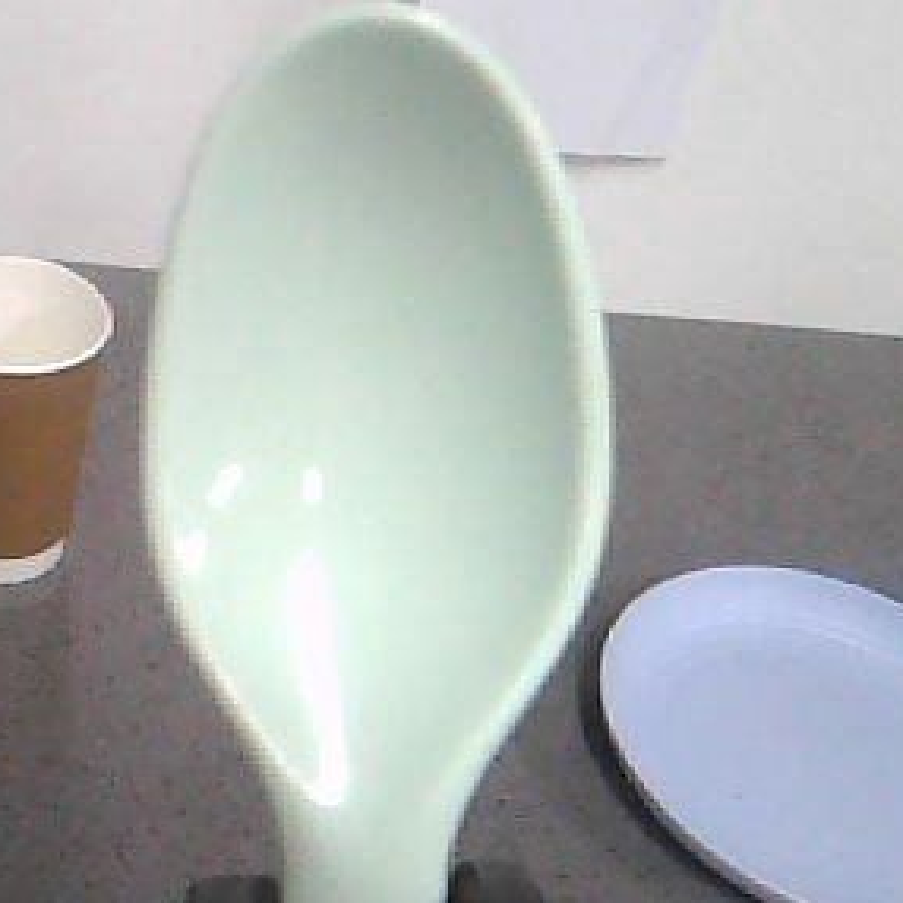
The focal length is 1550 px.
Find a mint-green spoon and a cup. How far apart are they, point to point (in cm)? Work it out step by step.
Mint-green spoon: at (377, 427), depth ~ 13.1 cm
Cup: at (14, 333), depth ~ 71.3 cm
Difference across the image ~ 18.5 cm
Depth difference = 71.3 - 13.1 = 58.2 cm
Distance = sqrt(difference across the image**2 + depth difference**2) = sqrt(18.5**2 + 58.2**2) = 61.1 cm
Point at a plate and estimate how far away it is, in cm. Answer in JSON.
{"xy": [825, 743], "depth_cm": 72.5}
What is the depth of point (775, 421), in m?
0.95
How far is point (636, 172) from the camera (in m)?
0.96
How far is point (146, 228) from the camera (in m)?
0.94
